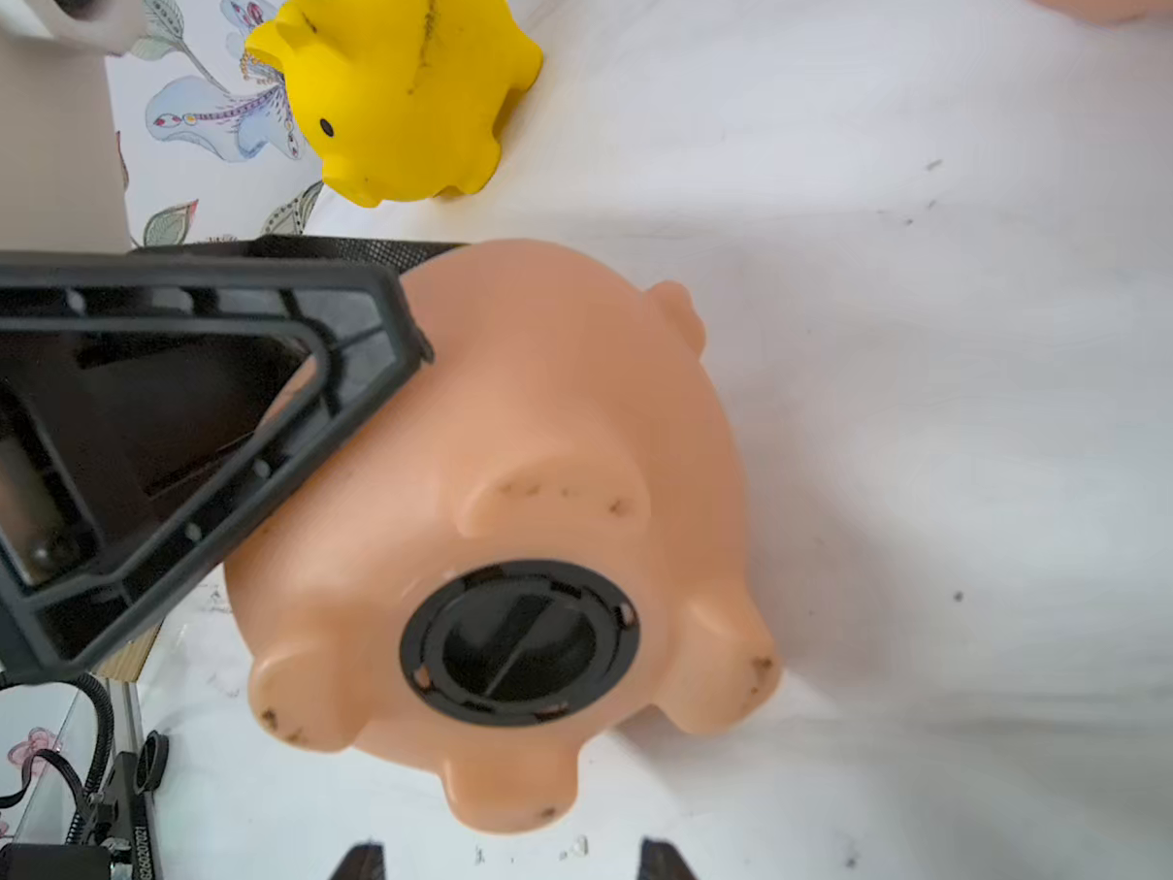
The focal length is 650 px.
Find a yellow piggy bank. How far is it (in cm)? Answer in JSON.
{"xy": [400, 51], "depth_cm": 26.9}
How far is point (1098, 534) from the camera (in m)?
0.108
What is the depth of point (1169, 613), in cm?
10.0
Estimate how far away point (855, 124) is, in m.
0.169
